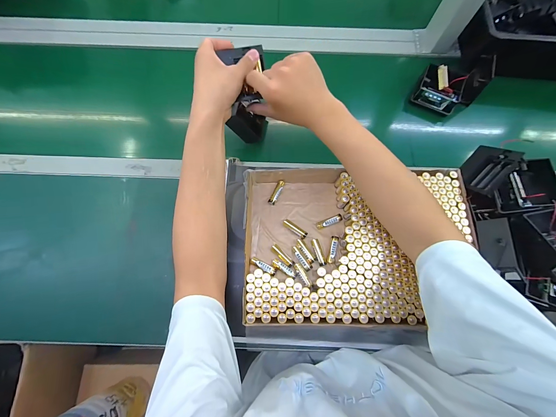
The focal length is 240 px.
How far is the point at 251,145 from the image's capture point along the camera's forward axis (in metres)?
0.522

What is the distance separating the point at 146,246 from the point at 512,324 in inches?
20.49

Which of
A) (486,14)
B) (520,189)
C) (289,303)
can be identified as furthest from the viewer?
(486,14)

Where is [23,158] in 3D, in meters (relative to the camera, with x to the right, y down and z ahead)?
(-0.517, -0.101, 0.487)

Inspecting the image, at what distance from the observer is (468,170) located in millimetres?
431

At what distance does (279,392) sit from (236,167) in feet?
1.227

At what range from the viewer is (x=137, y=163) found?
1.614 ft

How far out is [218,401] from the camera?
258 mm

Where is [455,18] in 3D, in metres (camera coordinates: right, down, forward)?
(0.383, -0.410, 0.516)

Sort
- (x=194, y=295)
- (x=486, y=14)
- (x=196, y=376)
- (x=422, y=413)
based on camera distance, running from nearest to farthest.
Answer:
(x=422, y=413), (x=196, y=376), (x=194, y=295), (x=486, y=14)

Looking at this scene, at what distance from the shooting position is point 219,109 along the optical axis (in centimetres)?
33.7

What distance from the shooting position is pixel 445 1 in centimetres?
53.1

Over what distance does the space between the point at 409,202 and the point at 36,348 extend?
2.248 feet

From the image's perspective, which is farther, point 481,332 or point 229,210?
point 229,210

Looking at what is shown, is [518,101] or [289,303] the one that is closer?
[289,303]

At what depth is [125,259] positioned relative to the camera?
44.3cm

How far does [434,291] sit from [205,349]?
27.7 centimetres

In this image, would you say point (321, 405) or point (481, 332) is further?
point (321, 405)

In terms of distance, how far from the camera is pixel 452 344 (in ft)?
0.823

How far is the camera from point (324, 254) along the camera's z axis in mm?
433

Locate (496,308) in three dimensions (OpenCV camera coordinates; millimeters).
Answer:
(211, 96, 231)

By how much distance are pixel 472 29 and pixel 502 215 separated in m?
0.415

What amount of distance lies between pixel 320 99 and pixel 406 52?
1.441 ft
